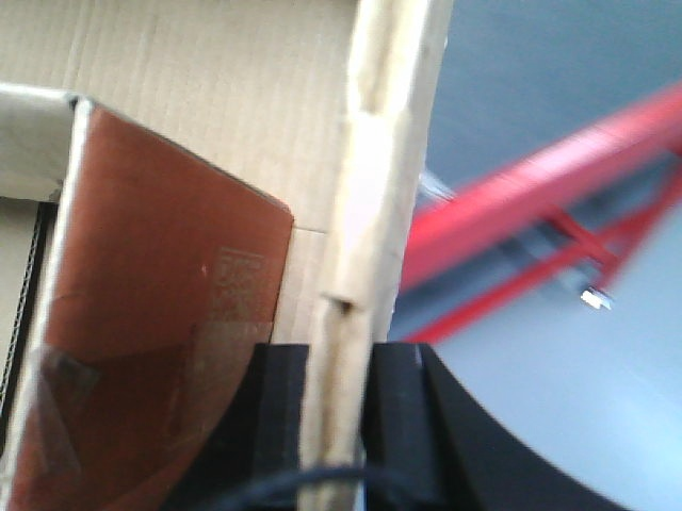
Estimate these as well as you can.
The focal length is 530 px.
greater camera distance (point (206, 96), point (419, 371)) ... Point (206, 96)
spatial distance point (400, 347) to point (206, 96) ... 21.0 cm
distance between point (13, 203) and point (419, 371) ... 22.1 cm
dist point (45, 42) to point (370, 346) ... 28.0 cm
